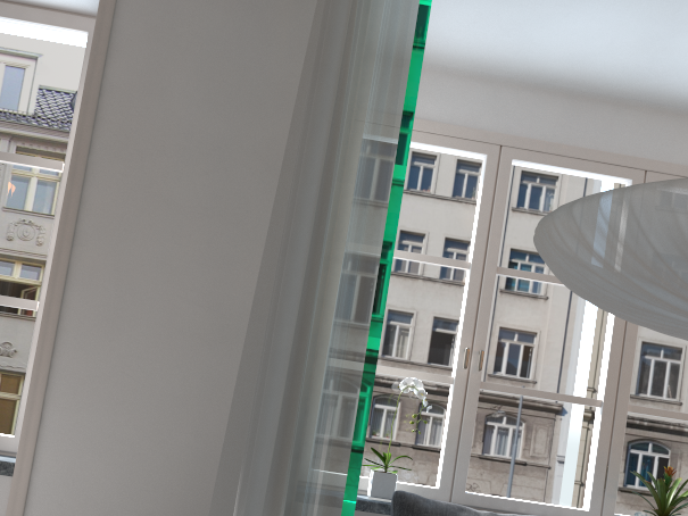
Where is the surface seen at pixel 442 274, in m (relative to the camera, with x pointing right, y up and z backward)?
(5.98, -1.01, -60.64)

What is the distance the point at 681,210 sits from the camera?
1.80 m

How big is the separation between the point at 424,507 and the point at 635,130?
6.82 ft

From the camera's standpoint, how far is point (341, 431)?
2.71ft

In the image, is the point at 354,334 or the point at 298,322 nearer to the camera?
the point at 354,334

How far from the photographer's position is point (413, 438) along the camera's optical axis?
2321 inches

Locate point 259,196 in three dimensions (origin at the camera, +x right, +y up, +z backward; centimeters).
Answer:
(-30, 22, -360)

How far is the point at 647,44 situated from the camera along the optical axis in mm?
4072

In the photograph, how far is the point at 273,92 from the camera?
12.0ft

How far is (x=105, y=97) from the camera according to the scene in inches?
143

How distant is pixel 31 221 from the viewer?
62611 mm

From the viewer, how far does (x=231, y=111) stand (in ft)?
11.9

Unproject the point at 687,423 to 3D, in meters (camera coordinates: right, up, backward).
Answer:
(17.89, -8.60, -51.32)

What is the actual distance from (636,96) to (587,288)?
8.58 feet

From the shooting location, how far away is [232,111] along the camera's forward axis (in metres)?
3.64

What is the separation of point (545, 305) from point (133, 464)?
184ft

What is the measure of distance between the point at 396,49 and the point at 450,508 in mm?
3121

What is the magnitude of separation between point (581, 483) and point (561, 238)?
53501 millimetres

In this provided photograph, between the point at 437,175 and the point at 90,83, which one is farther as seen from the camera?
the point at 437,175

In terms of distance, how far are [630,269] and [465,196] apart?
2345 inches

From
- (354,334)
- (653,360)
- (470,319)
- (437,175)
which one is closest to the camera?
(354,334)

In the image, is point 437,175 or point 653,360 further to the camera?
point 437,175

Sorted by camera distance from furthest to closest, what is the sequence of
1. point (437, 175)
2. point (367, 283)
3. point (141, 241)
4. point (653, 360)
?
point (437, 175) → point (653, 360) → point (141, 241) → point (367, 283)
